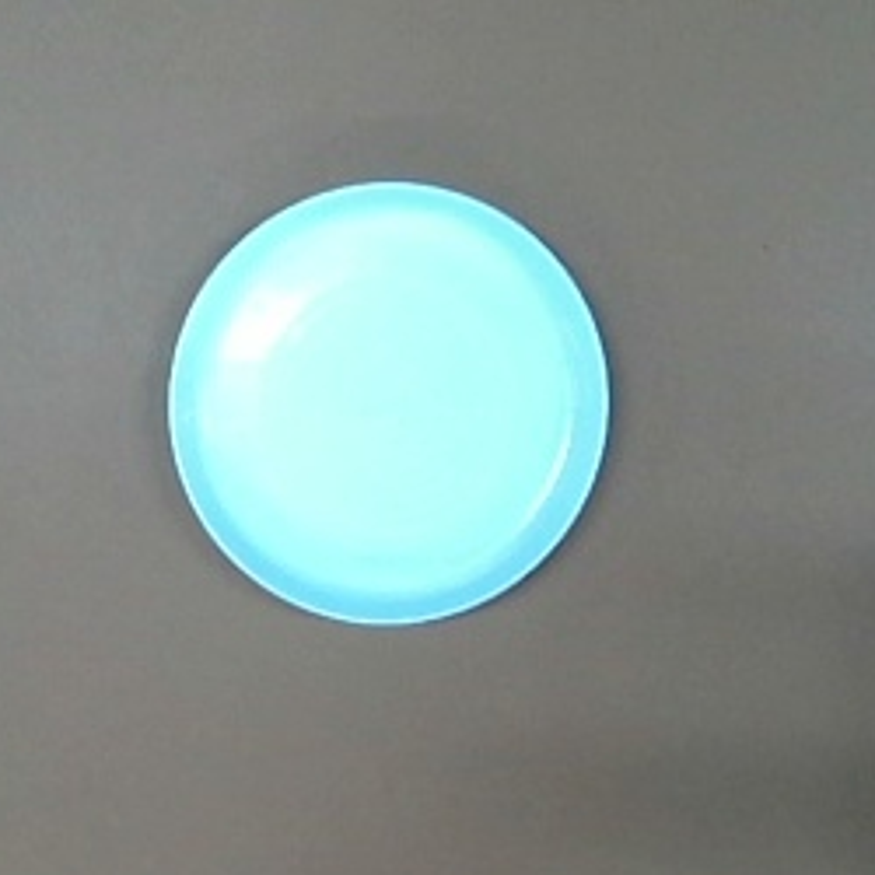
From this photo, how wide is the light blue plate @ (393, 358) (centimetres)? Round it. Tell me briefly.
Approximately 19 centimetres.
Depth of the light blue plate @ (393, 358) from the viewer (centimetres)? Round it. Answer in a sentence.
Its depth is about 58 centimetres.
